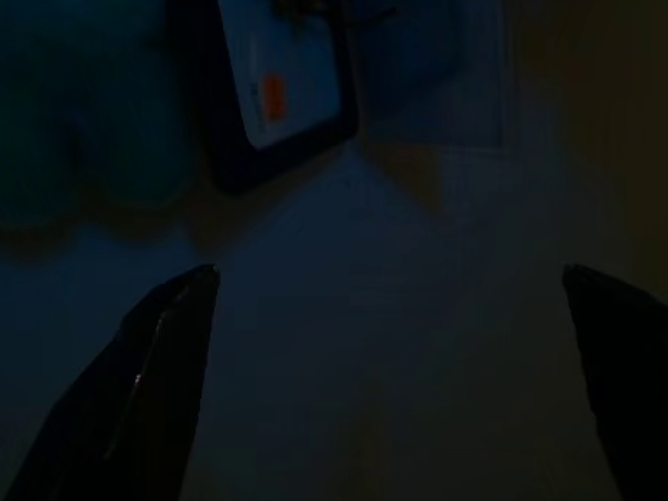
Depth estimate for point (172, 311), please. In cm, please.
8.9 cm
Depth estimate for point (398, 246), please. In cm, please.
24.1 cm
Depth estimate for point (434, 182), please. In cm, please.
23.7 cm
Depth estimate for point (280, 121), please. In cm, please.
16.9 cm
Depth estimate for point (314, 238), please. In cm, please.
22.1 cm
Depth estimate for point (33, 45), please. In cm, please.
13.1 cm
